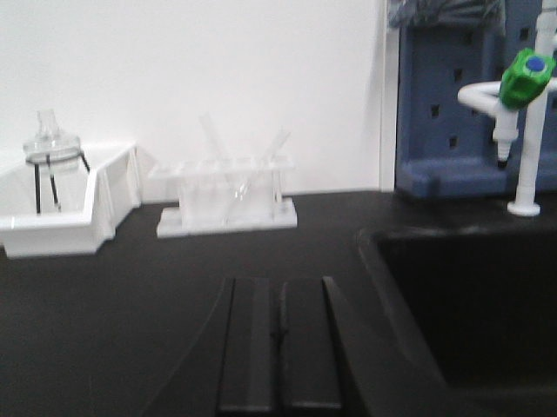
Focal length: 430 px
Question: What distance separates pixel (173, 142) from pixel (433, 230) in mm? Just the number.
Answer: 476

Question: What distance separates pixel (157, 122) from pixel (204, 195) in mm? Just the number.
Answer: 198

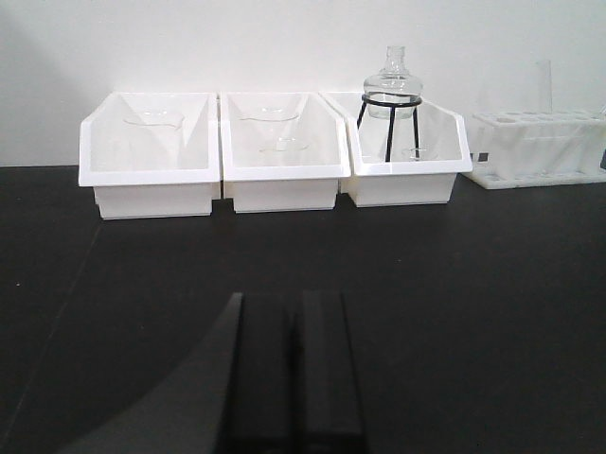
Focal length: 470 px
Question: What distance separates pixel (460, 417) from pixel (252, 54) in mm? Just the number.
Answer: 572

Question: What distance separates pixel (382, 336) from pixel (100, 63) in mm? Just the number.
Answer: 558

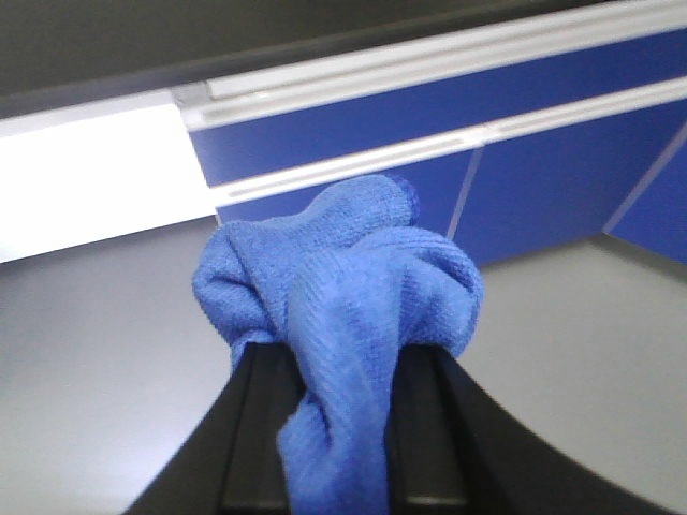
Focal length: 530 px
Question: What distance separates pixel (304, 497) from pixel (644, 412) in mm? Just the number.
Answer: 1129

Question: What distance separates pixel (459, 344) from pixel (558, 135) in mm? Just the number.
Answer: 736

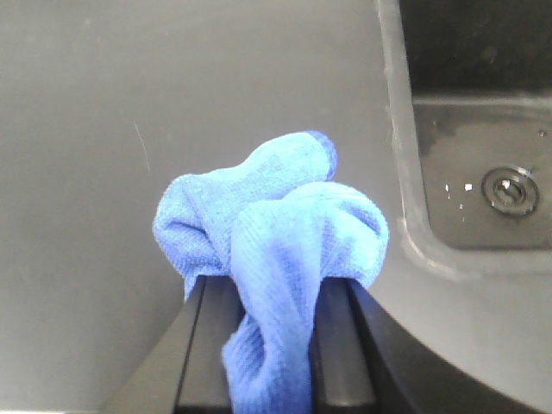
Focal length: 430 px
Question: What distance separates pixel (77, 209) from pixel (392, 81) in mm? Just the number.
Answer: 362

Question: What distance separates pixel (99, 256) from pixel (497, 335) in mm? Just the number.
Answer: 358

